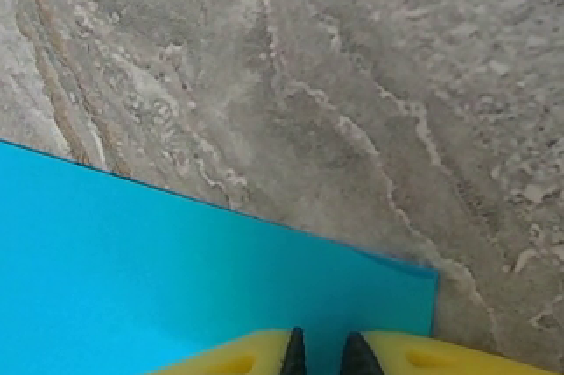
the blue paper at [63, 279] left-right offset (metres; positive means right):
-0.043
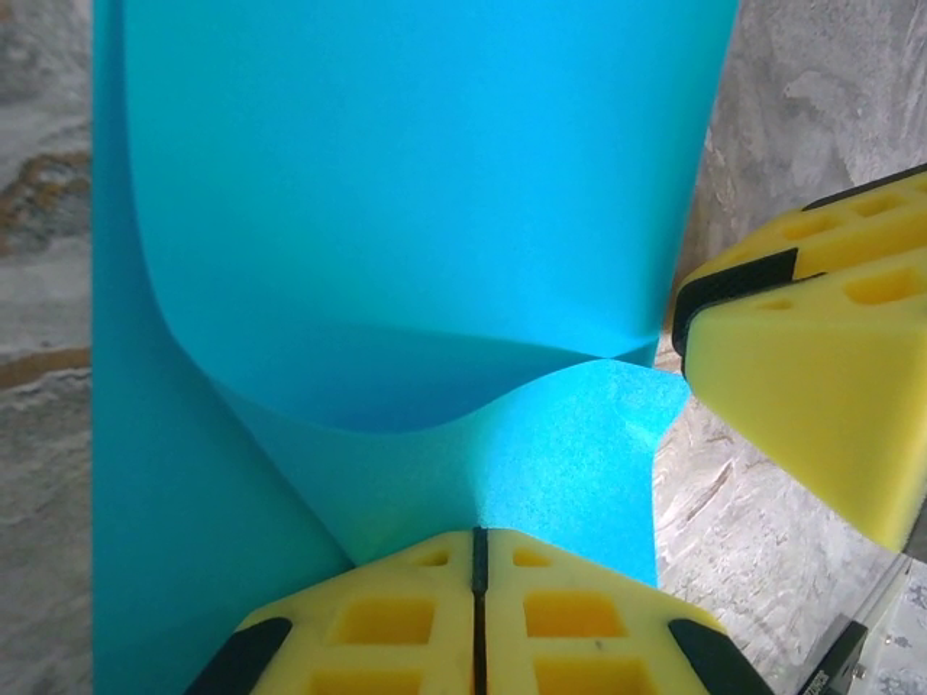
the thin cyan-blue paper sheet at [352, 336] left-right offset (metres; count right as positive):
-0.015
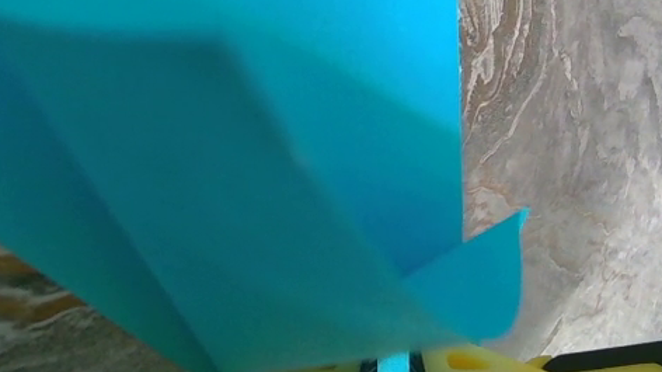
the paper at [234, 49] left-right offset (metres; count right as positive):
-0.019
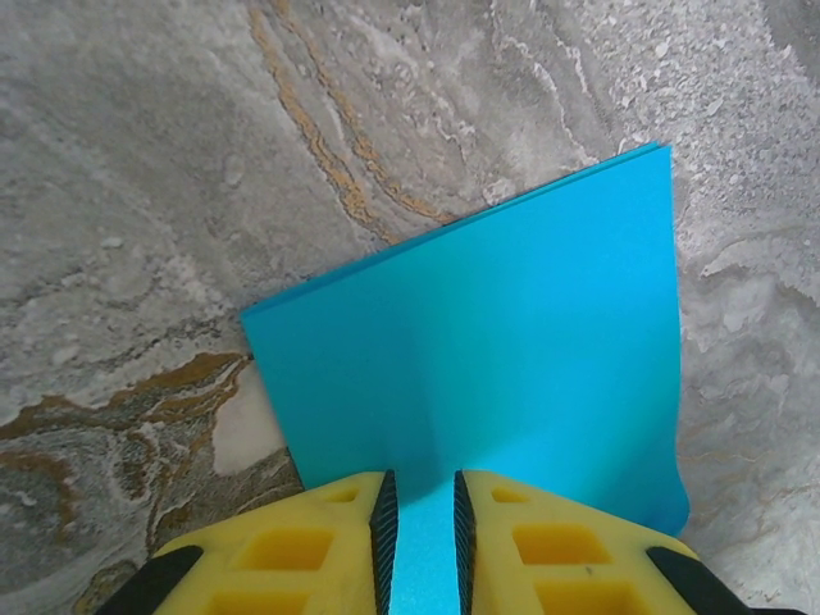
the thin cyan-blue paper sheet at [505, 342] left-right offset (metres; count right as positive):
0.016
